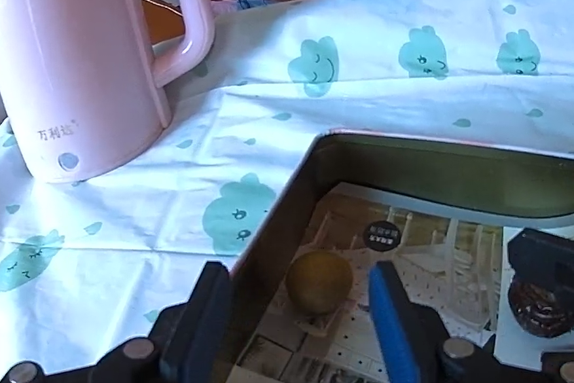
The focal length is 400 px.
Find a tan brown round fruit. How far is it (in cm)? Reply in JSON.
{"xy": [317, 279], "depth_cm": 16.1}
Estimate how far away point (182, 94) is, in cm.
36.6
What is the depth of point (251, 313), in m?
0.16
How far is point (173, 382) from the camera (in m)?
0.07
